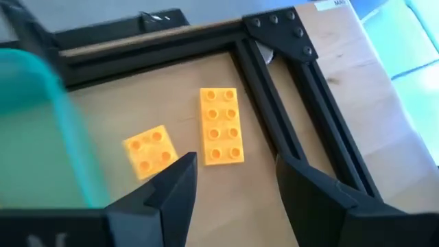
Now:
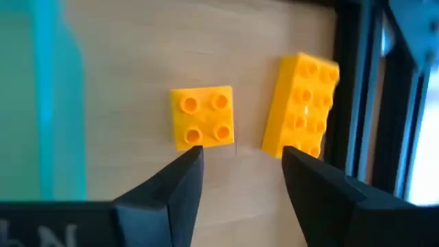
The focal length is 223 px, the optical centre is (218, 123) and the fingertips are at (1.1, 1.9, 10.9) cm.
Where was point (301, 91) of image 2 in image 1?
[208, 112]
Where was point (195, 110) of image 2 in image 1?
[140, 148]
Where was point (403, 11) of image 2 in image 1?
[266, 33]
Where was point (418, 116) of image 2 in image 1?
[326, 92]
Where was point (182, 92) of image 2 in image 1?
[129, 140]
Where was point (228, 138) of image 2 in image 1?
[171, 159]
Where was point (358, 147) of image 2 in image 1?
[288, 137]
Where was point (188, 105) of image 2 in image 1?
[135, 146]
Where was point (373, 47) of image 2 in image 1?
[258, 62]
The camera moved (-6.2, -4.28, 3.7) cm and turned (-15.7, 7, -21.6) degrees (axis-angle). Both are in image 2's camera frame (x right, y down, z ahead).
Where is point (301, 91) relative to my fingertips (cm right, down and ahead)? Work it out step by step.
In image 1: (208, 112)
Lens distortion: small
With the camera's turn undone = (208, 112) rotated by (15.7, -7, 21.6) degrees = (197, 41)
Parallax in x = 197 − 301 = -104 px
Pixels from centre = 197 − 218 = -21 px
Depth = (focal length × move right − pixels from centre × move ahead) / parallax = (223 × (-6.2) − (-21) × 3.7) / (-104) = (-1382.6 − (-77.7)) / (-104) = -1304.9 / (-104) = 12.5 cm
Right of the camera = (x − centre x) × depth / focal length = (301 − 218) × 12.5 / 223 = 4.7 cm
Down from the camera = (y − centre y) × depth / focal length = (91 − 123) × 12.5 / 223 = -1.8 cm
From the fingertips = (right, down, depth) − fingertips = (4.7, -1.8, 12.5) − (1.1, 1.9, 10.9) = (3.6, -3.7, 1.6) cm
Between the fingers? no
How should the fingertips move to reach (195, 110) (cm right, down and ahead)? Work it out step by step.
In image 1: (140, 148)
Lens distortion: small
With the camera's turn undone = (140, 148) rotated by (15.7, -7, 21.6) degrees = (114, 49)
Parallax in x = 114 − 195 = -81 px
Pixels from centre = 114 − 218 = -104 px
Depth = (focal length × move right − pixels from centre × move ahead) / parallax = (223 × (-6.2) − (-104) × 3.7) / (-81) = (-1382.6 − (-384.8)) / (-81) = -997.8 / (-81) = 12.3 cm
Right of the camera = (x − centre x) × depth / focal length = (195 − 218) × 12.3 / 223 = -1.3 cm
Down from the camera = (y − centre y) × depth / focal length = (110 − 123) × 12.3 / 223 = -0.7 cm
From the fingertips = (right, down, depth) − fingertips = (-1.3, -0.7, 12.3) − (1.1, 1.9, 10.9) = (-2.4, -2.6, 1.4) cm
Between the fingers? no
